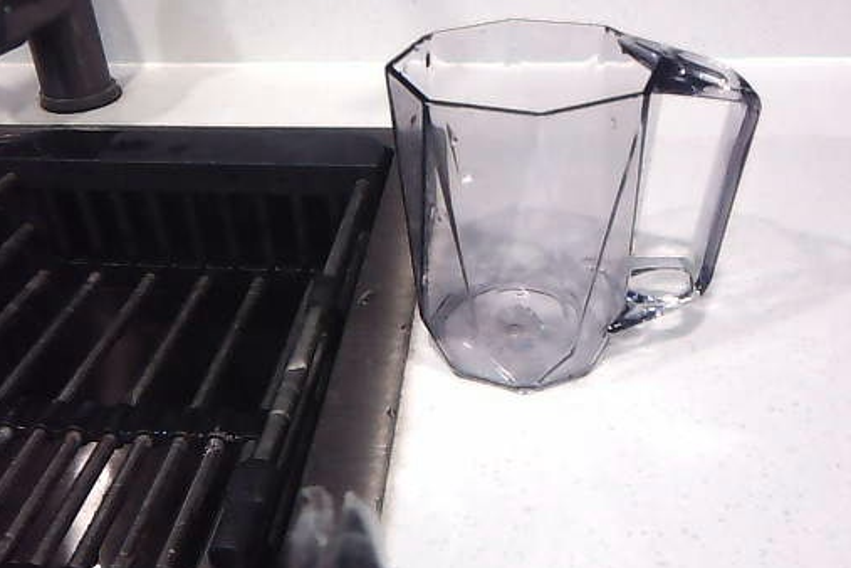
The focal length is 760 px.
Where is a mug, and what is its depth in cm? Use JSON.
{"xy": [524, 118], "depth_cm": 19.3}
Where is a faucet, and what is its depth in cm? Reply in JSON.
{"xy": [32, 0], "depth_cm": 41.9}
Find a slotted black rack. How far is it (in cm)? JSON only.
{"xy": [96, 362], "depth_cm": 37.3}
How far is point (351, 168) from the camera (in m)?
0.39
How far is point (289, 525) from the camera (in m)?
0.21
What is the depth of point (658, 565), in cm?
19.6
